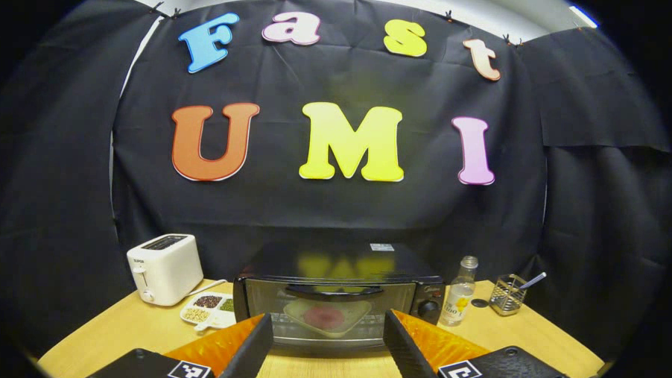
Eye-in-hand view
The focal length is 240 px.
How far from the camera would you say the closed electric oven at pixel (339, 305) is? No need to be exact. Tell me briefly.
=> In camera coordinates, the closed electric oven at pixel (339, 305) has a depth of 12 in.
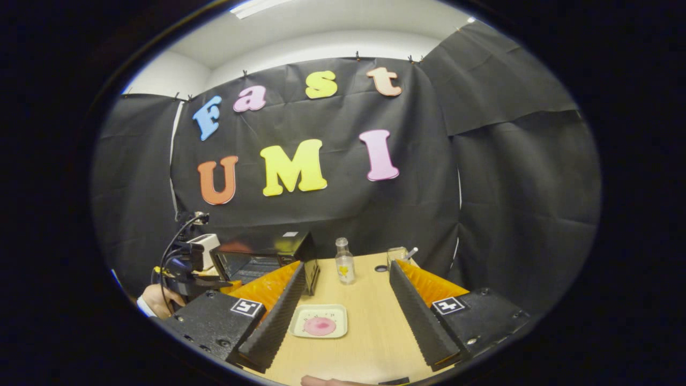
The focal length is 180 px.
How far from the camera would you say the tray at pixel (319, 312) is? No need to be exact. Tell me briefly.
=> In camera coordinates, the tray at pixel (319, 312) has a depth of 14 in.
